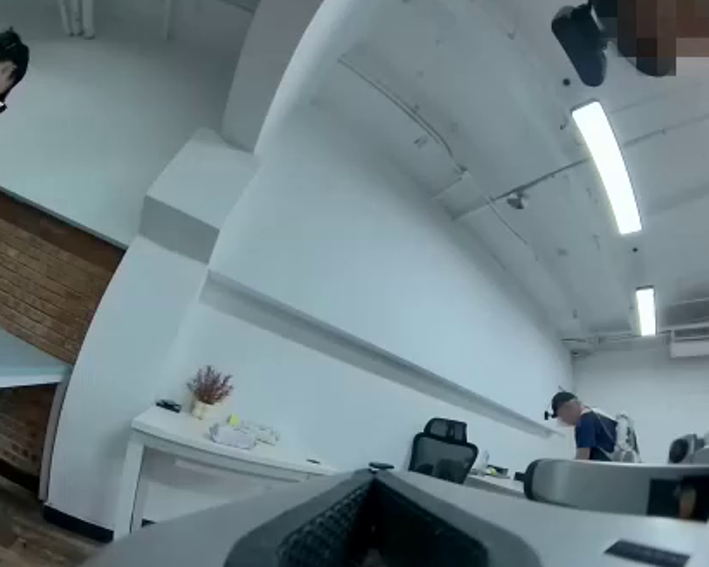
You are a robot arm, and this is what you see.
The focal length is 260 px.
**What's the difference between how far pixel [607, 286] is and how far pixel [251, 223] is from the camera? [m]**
1.08 m

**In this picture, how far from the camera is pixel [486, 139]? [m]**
1.99 m

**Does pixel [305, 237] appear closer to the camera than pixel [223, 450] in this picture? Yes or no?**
no

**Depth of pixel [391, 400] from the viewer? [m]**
1.80 m

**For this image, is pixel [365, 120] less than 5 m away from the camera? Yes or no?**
yes

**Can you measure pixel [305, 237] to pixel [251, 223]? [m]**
0.33 m

